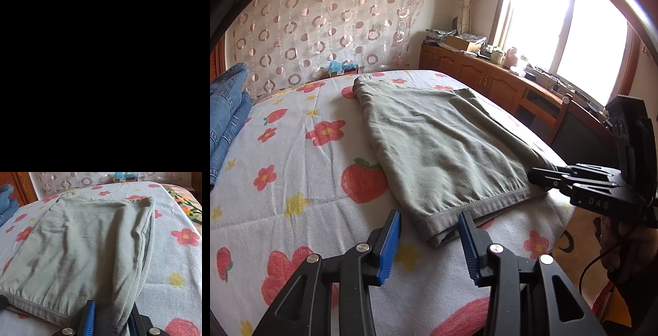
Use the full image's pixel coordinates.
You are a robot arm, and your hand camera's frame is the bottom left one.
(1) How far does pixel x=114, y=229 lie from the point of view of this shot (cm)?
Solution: Approximately 20.6 cm.
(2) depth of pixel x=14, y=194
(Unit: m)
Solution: Maybe 1.085 m.
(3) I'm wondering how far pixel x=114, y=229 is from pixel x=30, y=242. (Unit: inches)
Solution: ~5.7 in
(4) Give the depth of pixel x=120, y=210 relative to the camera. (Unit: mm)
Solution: Depth: 243 mm.
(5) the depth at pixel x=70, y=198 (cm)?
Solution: It's roughly 33.2 cm from the lens.
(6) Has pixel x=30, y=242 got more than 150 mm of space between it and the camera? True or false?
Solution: true
